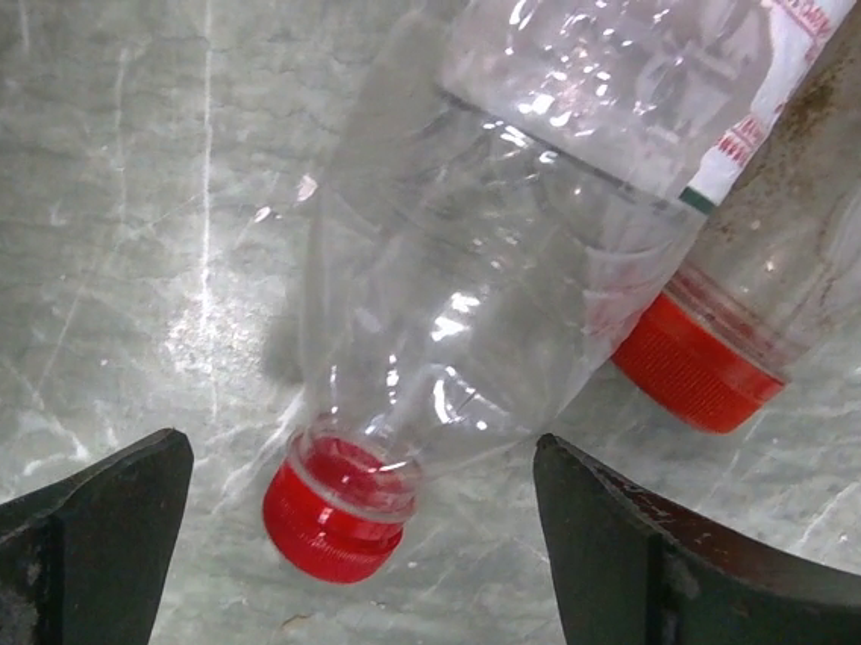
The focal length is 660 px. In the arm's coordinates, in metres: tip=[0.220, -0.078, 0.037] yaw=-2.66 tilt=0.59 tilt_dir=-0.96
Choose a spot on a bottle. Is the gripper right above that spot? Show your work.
Bottle: pixel (778, 279)
Going straight down, the gripper lands at: (359, 444)
Error right in the image ≈ 0.080 m
Error up in the image ≈ 0.041 m
Image right, in the arm's axes = (cos(yaw), sin(yaw)) = (cos(-2.66), sin(-2.66)) = (-0.886, -0.463)
Image up, in the arm's axes = (-sin(yaw), cos(yaw)) = (0.463, -0.886)
Move = error right × image right + error up × image up = 0.080 × (-0.886, -0.463) + 0.041 × (0.463, -0.886) = (-0.052, -0.073) m
Target = tip + move = (0.220, -0.078) + (-0.052, -0.073) = (0.168, -0.151) m
Distance to move = √((-0.052)² + (-0.073)²) = 0.090 m
Lined up (within 0.02 m)? 0.090 ≥ 0.02, so no
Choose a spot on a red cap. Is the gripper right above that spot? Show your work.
Red cap: pixel (684, 367)
Going straight down, the gripper lands at: (359, 444)
Error right in the image ≈ 0.065 m
Error up in the image ≈ 0.023 m
Image right, in the arm's axes = (cos(yaw), sin(yaw)) = (cos(-2.66), sin(-2.66)) = (-0.886, -0.463)
Image up, in the arm's axes = (-sin(yaw), cos(yaw)) = (0.463, -0.886)
Move = error right × image right + error up × image up = 0.065 × (-0.886, -0.463) + 0.023 × (0.463, -0.886) = (-0.047, -0.050) m
Target = tip + move = (0.220, -0.078) + (-0.047, -0.050) = (0.173, -0.128) m
Distance to move = √((-0.047)² + (-0.050)²) = 0.069 m
Lined up (within 0.02 m)? 0.069 ≥ 0.02, so no
